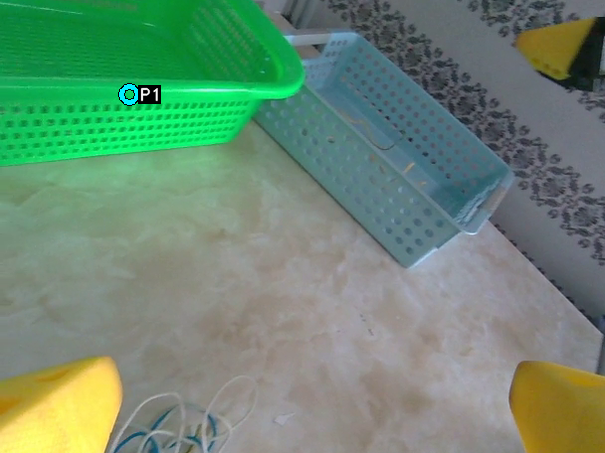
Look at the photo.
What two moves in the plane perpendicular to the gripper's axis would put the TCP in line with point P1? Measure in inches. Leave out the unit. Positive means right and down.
[-4.6, -1.8]
